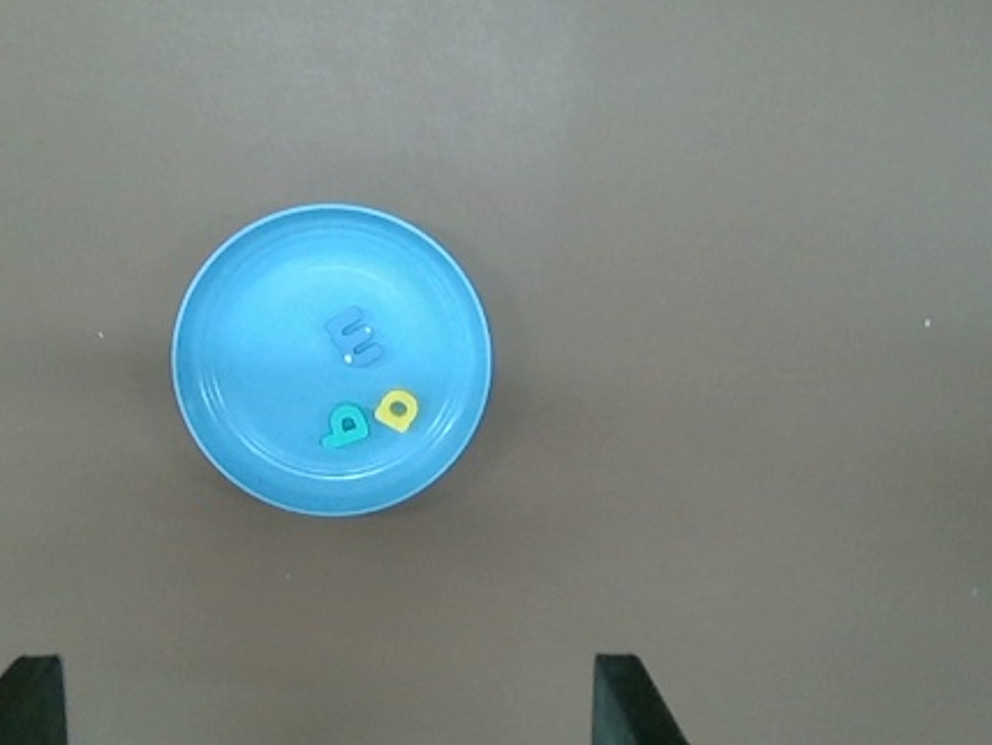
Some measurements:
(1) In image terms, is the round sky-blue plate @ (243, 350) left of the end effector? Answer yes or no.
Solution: Yes
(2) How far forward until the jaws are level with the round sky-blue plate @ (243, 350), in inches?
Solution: 16.2in.
